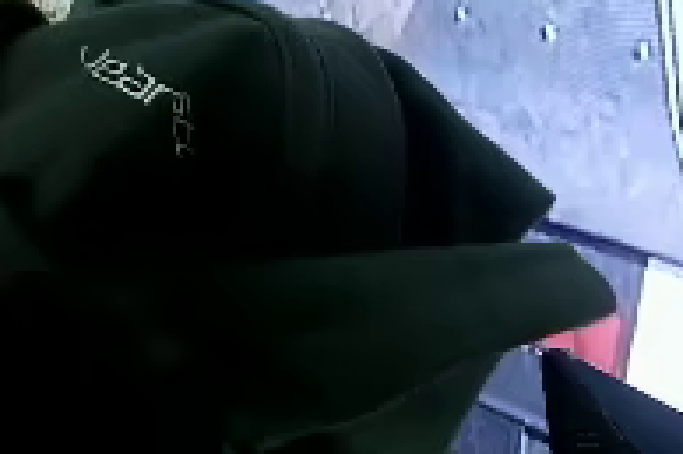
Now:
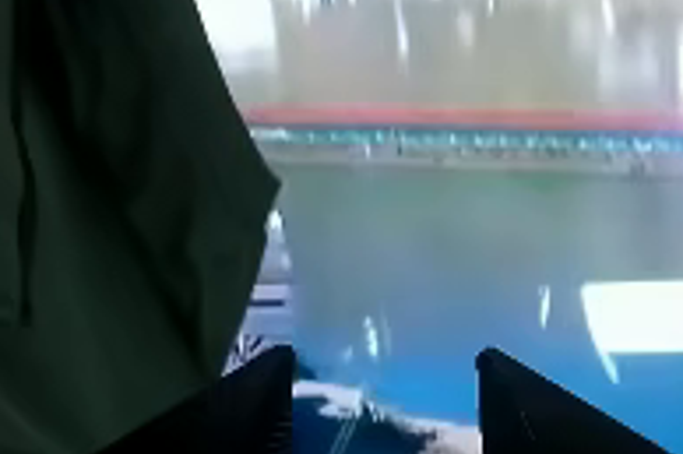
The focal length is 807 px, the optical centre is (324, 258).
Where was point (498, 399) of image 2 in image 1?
on the gripper
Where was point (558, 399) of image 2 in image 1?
on the gripper
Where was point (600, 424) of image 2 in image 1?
on the gripper
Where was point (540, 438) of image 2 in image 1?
on the gripper
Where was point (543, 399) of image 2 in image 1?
on the gripper
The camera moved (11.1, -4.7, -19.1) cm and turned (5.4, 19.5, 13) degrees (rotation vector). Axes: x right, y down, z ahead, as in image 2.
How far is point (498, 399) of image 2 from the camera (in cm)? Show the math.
In image 1: it moves with the camera, so can't triangulate
Depth ≈ 15.5 cm
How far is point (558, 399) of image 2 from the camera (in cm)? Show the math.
In image 1: it moves with the camera, so can't triangulate
Depth ≈ 14.0 cm
